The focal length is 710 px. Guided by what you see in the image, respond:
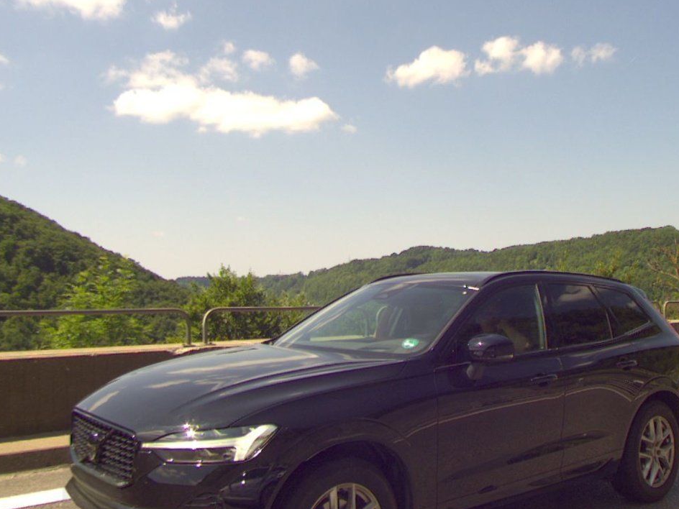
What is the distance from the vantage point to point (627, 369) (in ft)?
15.6

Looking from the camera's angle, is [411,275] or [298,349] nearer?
[298,349]

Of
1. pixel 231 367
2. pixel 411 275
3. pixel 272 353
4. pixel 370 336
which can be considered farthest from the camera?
pixel 411 275

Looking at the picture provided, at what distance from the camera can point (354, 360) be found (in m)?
3.90

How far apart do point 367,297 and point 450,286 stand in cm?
75

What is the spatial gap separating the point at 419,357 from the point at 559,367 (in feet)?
3.66

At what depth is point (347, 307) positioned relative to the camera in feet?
16.7

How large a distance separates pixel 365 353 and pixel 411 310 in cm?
172

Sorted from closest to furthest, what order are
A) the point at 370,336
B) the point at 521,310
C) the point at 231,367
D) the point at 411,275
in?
the point at 231,367
the point at 370,336
the point at 521,310
the point at 411,275

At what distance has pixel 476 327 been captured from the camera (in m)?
4.18

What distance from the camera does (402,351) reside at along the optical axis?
12.9 feet

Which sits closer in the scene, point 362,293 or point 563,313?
point 563,313

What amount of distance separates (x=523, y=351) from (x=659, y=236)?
71.7 ft

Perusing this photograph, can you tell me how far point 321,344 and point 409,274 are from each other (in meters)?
1.13

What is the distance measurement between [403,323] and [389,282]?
1.36 feet

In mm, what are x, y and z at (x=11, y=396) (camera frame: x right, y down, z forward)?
(-2945, 1244, 6589)

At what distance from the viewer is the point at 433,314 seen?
5.41m

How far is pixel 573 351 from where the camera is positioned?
4457 millimetres

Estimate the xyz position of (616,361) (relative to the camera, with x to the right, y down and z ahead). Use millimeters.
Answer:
(1891, 703, 4731)

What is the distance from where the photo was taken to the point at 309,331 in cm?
516

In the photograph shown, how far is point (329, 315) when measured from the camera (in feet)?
17.4

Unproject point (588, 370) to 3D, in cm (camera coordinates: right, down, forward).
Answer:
(160, 72, 447)

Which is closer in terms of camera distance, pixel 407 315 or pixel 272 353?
pixel 272 353
